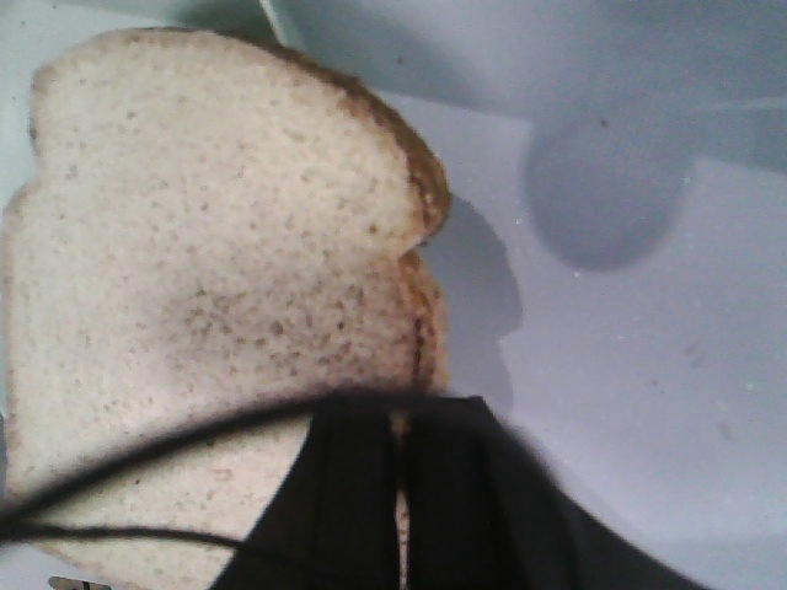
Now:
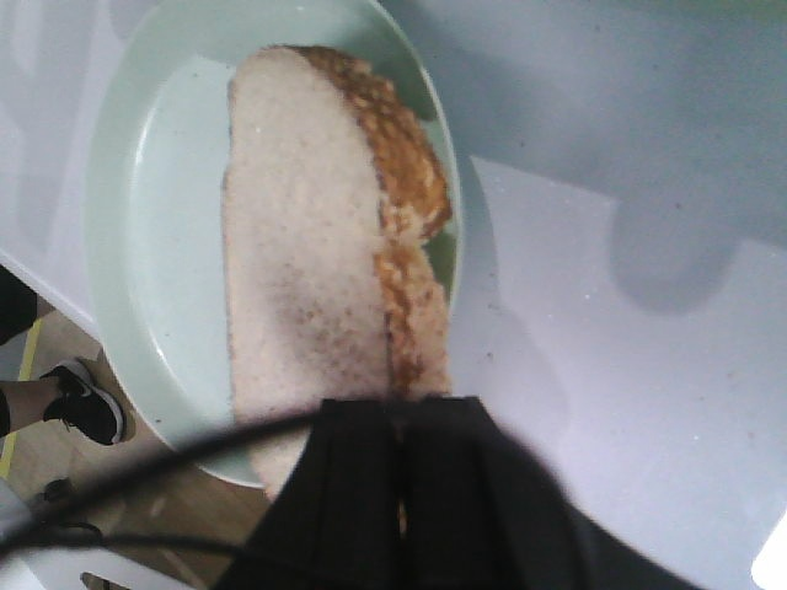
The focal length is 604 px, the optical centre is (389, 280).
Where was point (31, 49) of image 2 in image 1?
out of view
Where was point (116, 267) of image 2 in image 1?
out of view
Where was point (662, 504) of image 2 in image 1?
[615, 505]
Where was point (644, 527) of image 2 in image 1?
hidden
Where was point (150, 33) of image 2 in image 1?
out of view
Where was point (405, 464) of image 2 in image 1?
on the gripper
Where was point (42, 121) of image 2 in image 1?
out of view
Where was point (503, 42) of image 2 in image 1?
out of view
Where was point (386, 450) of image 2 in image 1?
on the gripper
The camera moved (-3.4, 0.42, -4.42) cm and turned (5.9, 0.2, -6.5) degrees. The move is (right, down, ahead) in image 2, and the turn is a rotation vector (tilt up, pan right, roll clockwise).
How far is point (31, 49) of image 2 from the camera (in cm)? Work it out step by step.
Match in image 1: out of view, so can't triangulate
Depth ≈ 33.0 cm
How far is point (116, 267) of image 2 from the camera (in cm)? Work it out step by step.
Match in image 1: out of view, so can't triangulate
Depth ≈ 27.3 cm
